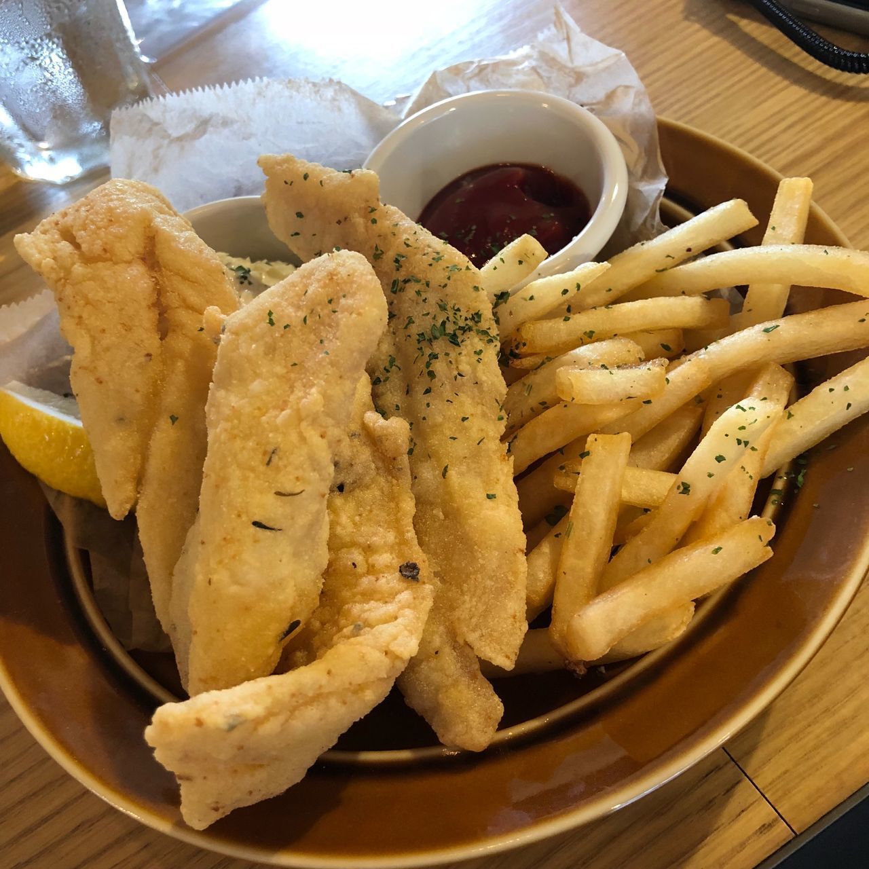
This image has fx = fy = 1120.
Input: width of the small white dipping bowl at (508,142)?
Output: 7.1 centimetres
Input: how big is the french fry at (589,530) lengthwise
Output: 4.9 centimetres
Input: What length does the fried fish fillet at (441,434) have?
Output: 13.2 centimetres
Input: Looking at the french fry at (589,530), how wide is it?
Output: 1.0 centimetres
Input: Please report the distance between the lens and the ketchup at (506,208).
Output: 32.7 centimetres
